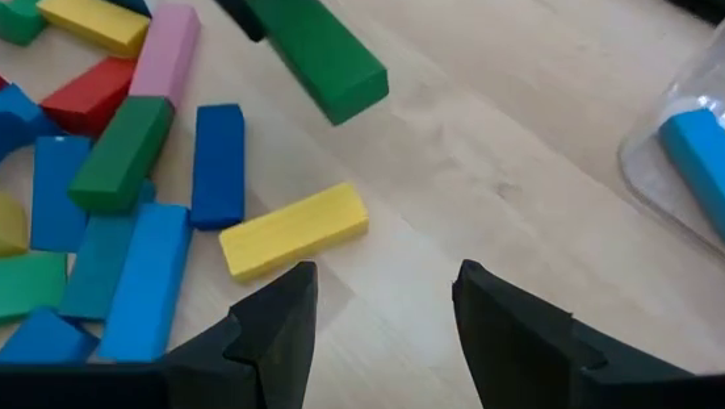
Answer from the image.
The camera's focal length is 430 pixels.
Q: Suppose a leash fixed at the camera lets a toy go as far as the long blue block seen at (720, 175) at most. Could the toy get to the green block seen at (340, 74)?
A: Yes
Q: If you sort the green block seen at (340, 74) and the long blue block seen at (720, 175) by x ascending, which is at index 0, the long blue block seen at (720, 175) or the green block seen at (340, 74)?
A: The green block
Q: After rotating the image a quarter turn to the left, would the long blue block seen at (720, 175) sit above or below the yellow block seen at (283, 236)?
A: Above
